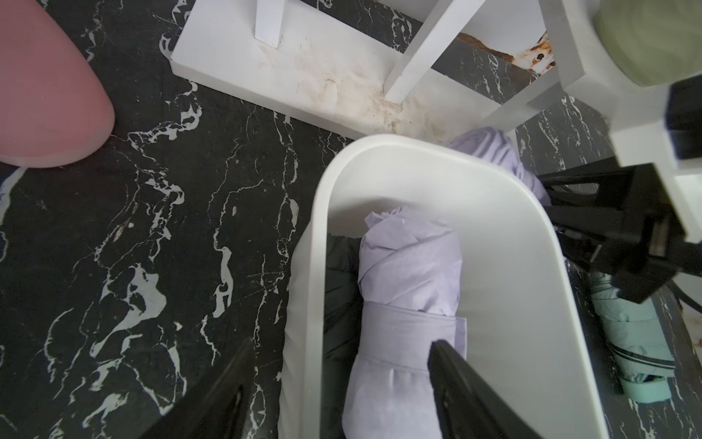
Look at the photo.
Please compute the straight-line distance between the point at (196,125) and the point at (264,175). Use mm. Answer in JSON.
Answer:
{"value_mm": 73}
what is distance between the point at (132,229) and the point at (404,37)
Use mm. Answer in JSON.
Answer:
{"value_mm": 420}
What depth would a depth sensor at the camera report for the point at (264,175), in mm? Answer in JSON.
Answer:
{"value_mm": 237}
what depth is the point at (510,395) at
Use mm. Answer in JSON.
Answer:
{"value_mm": 160}
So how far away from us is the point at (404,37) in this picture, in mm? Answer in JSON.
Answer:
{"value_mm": 383}
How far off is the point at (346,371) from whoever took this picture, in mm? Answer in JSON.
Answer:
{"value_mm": 158}
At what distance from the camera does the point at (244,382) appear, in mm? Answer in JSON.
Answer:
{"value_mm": 93}
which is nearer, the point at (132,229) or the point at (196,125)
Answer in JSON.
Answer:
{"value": "point at (132,229)"}
